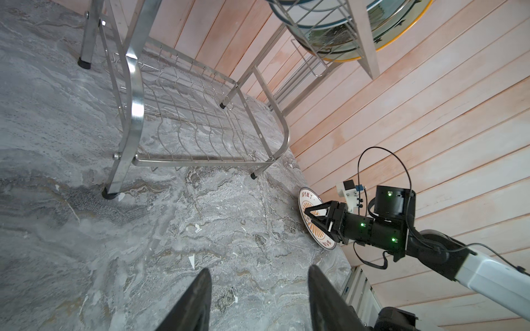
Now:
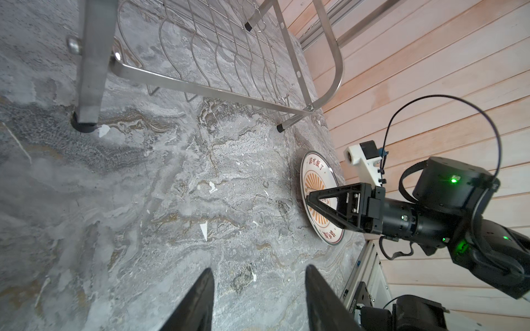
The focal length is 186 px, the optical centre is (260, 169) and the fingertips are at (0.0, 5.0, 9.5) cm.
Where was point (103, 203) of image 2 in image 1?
[121, 245]
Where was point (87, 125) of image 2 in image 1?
[112, 194]
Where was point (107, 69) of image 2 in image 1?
[130, 163]
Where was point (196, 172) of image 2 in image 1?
[185, 218]
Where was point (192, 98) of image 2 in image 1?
[180, 167]
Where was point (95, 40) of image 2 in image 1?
[127, 151]
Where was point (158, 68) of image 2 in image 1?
[156, 149]
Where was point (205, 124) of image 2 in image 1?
[191, 182]
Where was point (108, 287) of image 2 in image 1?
[123, 303]
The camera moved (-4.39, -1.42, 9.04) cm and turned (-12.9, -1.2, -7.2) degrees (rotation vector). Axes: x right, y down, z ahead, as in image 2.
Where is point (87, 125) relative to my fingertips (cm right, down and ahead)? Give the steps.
Same point in image 1: (112, 194)
Lens distortion: small
Without the rotation = (112, 194) rotated by (12.9, 1.2, 7.2) degrees = (118, 134)
Shift in x = 118 - 87 = 31 px
Pixels from centre = 118 - 260 = -142 px
Depth = (focal length · move right - pixels from centre · move ahead) / shift = (186 · (-4.39) - (-142) · 9.04) / 31 = (-816.54 - (-1283.68)) / 31 = 467.14 / 31 = 15.1 cm
Right of the camera ≈ -14.1 cm
Down from the camera ≈ -3.3 cm
From the fingertips = (right, down, depth) - fingertips = (-14.1, -3.3, 15.1) - (0.0, 5.0, 9.5) = (-14.1, -8.3, 5.6) cm
If I closed now, would that point be between the fingertips? no
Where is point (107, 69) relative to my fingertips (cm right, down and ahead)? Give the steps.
Same point in image 1: (130, 163)
Lens distortion: small, but non-square pixels can throw off triangulation
Depth by eye ≈ 11.0 cm
Right of the camera ≈ -9.1 cm
Down from the camera ≈ -5.5 cm
From the fingertips = (right, down, depth) - fingertips = (-9.1, -5.5, 11.0) - (0.0, 5.0, 9.5) = (-9.1, -10.5, 1.5) cm
If I closed now, would that point be between the fingertips? no
